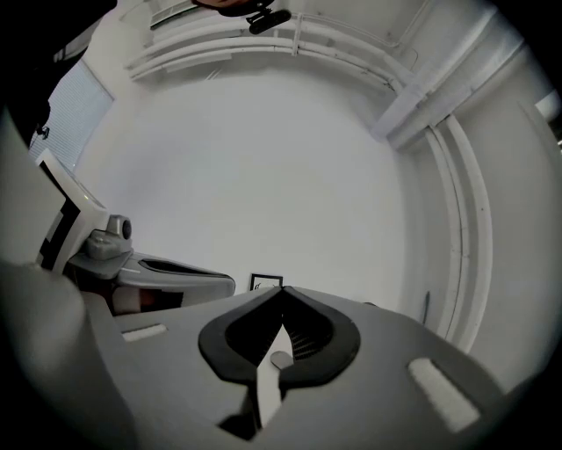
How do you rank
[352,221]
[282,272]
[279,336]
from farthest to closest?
1. [352,221]
2. [282,272]
3. [279,336]

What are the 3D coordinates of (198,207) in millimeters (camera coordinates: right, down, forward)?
(-453, -75, 654)

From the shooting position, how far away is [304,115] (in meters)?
0.818

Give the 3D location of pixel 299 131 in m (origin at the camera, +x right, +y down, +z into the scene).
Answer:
(0.119, -0.605, 0.787)

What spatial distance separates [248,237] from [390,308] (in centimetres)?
101.3

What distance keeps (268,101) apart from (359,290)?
1446 mm

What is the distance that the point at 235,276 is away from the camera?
2.018 ft

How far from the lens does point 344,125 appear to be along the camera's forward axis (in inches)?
33.12

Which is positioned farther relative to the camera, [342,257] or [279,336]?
[342,257]

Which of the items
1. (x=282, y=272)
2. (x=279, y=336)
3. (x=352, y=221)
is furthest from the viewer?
(x=352, y=221)

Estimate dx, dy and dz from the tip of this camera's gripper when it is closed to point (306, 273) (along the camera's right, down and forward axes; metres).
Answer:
(0.134, 0.214, 0.542)

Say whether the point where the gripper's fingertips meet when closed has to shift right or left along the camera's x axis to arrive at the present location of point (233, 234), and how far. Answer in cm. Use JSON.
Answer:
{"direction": "left", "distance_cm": 24.1}

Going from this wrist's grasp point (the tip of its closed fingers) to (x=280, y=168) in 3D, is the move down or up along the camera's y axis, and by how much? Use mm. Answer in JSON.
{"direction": "up", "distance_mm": 359}

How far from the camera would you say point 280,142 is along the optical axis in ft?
2.488

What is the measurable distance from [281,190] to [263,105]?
2.352 ft

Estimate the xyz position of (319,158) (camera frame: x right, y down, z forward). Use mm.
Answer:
(230, -391, 763)

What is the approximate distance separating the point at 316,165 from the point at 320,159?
59 mm

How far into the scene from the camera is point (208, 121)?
29.48 inches

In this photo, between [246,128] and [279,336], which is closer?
[279,336]

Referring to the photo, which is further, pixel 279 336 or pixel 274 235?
pixel 274 235

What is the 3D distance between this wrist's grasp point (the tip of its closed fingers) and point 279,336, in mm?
498

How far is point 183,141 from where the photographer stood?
0.710 metres

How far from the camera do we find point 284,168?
731 mm

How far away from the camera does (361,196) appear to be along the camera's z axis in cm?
74.8

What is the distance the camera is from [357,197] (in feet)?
2.442

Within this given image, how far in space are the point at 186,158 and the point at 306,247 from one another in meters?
0.908

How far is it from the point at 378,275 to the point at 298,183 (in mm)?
741
